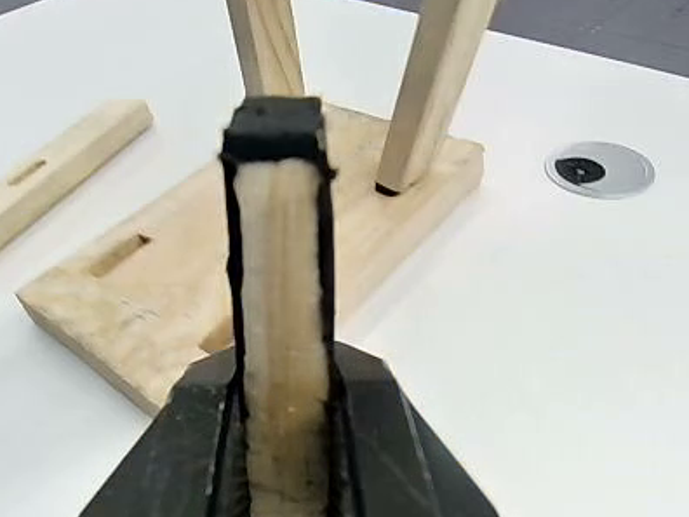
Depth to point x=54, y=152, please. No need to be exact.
About 365 mm.

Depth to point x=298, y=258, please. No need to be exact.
About 68 mm.

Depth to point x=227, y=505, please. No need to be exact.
About 57 mm.

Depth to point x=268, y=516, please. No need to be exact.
About 75 mm.

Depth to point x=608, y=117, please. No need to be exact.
About 386 mm.

